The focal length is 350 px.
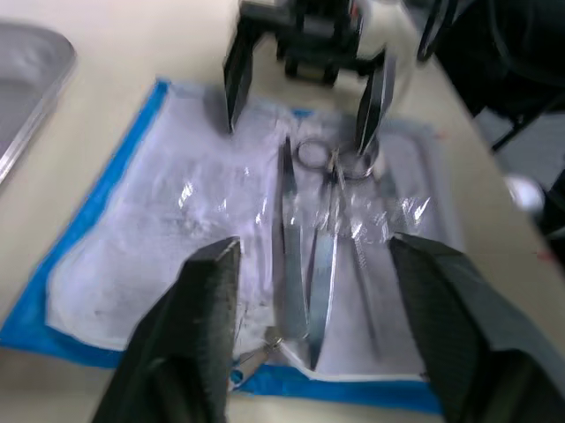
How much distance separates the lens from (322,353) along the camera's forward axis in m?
0.133

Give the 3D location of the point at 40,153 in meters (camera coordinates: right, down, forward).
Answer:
(-0.134, -0.032, 0.188)

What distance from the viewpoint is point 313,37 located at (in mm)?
215

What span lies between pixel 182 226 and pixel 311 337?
0.076m

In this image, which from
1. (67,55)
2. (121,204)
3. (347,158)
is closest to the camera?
(121,204)

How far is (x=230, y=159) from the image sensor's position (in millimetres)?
189

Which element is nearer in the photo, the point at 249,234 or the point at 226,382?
the point at 226,382

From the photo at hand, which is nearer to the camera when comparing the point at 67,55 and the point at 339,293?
the point at 339,293

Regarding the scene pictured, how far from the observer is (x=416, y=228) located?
0.170 m

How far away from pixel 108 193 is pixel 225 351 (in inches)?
4.98

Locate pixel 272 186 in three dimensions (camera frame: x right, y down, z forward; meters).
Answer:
(-0.006, -0.013, 0.180)

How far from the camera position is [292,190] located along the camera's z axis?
179 mm

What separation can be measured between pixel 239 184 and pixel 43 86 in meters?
0.155

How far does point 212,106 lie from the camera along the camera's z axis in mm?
215

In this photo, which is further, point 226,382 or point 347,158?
point 347,158

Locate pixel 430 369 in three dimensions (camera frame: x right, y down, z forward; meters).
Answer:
(0.031, 0.034, 0.072)

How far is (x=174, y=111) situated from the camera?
0.211 metres

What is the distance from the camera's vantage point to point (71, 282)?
14.0 cm

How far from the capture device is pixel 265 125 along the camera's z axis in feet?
0.687

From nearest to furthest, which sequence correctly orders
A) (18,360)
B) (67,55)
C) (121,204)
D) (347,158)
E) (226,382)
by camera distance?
(226,382) < (18,360) < (121,204) < (347,158) < (67,55)

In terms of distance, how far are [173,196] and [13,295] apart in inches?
3.01

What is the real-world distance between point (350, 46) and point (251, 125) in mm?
81

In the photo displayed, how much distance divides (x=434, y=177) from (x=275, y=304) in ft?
0.390
